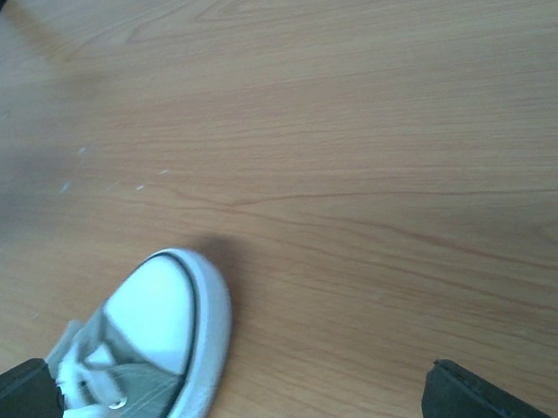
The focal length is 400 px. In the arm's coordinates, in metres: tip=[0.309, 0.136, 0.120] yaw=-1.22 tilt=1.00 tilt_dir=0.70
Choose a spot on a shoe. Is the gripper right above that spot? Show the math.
Shoe: pixel (137, 371)
Spot straight below the gripper: (354, 407)
Error right in the picture ≈ -0.095 m
Error up in the picture ≈ 0.017 m
Picture right, in the arm's axes = (cos(yaw), sin(yaw)) = (cos(-1.22), sin(-1.22)) = (0.344, -0.939)
Picture up, in the arm's axes = (-sin(yaw), cos(yaw)) = (0.939, 0.344)
Move = error right · picture right + error up · picture up = -0.095 · (0.344, -0.939) + 0.017 · (0.939, 0.344) = (-0.017, 0.095) m
New position = tip + move = (0.309, 0.136) + (-0.017, 0.095) = (0.292, 0.231) m
Distance to move = √((-0.017)² + 0.095²) = 0.097 m
Lined up (within 0.02 m)? 0.097 ≥ 0.02, so no
